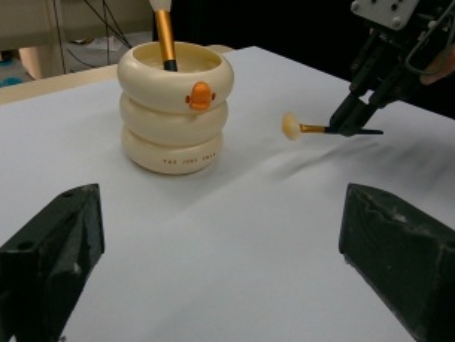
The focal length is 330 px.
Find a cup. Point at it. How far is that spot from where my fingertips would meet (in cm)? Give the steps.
Where the fingertips would meet: at (224, 200), depth ≈ 11.4 cm
Cup: at (173, 102), depth ≈ 25.8 cm
Forward = object depth − fingertip depth = 25.8 − 11.4 = 14.4 cm
Right of the fingertips ≈ -2.8 cm
Down from the fingertips ≈ -6.9 cm
Straight-line distance = √(forward² + right² + down²) = √(14.4² + (-2.8)² + (-6.9)²) = 16.2 cm
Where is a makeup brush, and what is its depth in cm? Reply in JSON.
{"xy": [164, 33], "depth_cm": 30.0}
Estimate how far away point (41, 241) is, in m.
0.067
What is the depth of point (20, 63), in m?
2.183
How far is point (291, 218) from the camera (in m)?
0.284
